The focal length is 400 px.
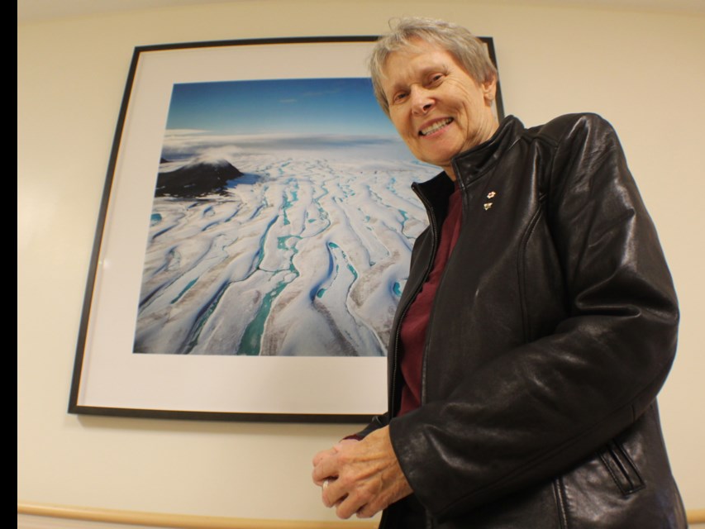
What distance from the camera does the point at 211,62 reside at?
4.93 ft

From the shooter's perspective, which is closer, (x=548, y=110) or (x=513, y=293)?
(x=513, y=293)

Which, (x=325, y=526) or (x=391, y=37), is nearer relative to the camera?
(x=391, y=37)

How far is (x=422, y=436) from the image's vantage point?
1.44ft

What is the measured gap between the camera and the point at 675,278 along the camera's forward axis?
1.21m

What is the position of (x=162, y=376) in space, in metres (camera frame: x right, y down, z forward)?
(-0.54, 0.32, 1.16)

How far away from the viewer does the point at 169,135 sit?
4.68 feet

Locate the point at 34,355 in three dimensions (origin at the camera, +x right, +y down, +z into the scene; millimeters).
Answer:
(-991, 282, 1295)

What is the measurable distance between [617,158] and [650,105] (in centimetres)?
123

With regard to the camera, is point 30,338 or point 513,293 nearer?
point 513,293

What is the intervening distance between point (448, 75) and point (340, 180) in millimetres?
619

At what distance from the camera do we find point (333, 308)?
1.17 m

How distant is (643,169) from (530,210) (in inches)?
43.7

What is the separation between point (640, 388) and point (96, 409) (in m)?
1.31

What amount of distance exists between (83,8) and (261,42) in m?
0.82

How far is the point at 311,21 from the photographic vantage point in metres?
1.54

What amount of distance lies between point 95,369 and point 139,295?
24cm

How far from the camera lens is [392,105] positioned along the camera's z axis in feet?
2.73

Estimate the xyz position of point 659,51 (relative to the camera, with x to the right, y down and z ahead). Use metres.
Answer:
(1.16, -0.80, 1.47)

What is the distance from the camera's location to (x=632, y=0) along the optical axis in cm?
150

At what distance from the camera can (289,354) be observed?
3.75 feet

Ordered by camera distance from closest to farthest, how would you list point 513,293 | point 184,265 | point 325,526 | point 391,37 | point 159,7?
point 513,293
point 391,37
point 325,526
point 184,265
point 159,7

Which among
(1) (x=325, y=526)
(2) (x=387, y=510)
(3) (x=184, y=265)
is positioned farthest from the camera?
(3) (x=184, y=265)
